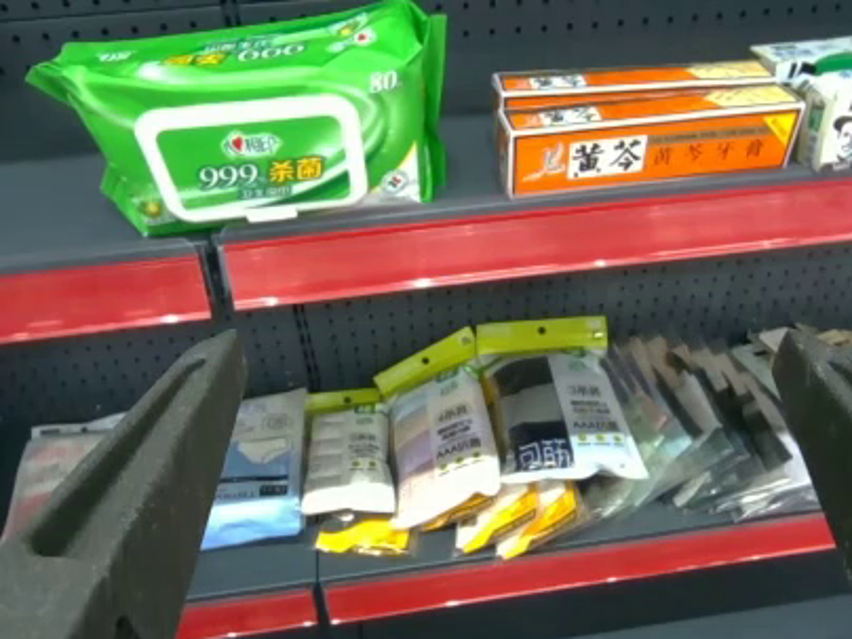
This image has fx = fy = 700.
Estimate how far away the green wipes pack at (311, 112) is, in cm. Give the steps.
Actual span: about 18.5 cm
Opposite edges: (97, 141), (438, 96)
Apparent span = sqrt((438 - 97)^2 + (141 - 96)^2) = 344 px
Depth = focal length * actual span / apparent span = 700 * 18.5 / 344 = 37.6 cm
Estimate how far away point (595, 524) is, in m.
0.710
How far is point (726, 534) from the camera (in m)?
0.710
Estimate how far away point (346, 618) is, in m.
0.708
